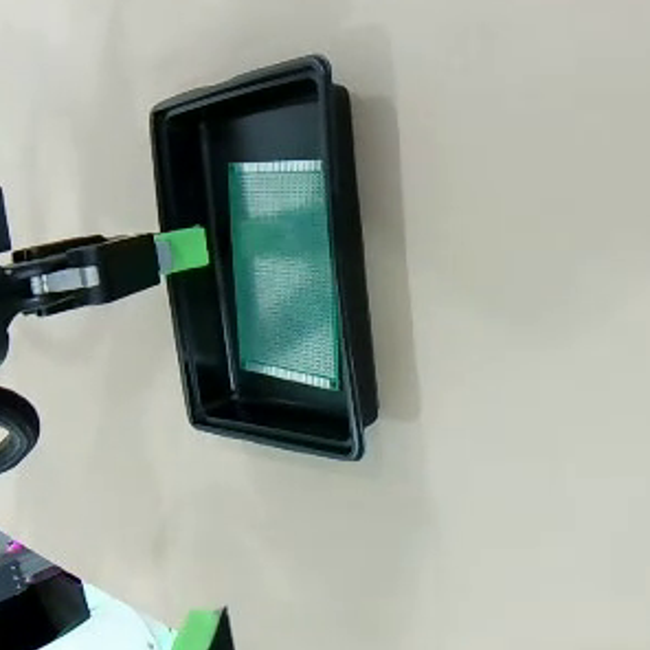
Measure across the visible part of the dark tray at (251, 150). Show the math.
True size ≈ 19.2 cm
Opposite edges: (246, 75), (281, 447)
Apparent size = √((281 - 246)² + (447 - 75)²) = 374 px
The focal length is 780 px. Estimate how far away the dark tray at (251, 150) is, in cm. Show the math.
Depth = focal length · true size / apparent size = 780 · 19.2 / 374 = 40.0 cm
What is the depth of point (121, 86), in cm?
46.4
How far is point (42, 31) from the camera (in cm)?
51.2
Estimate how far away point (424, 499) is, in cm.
39.6
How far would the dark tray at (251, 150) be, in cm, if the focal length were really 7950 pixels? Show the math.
Depth = focal length · true size / apparent size = 7950 · 19.2 / 374 = 408.1 cm
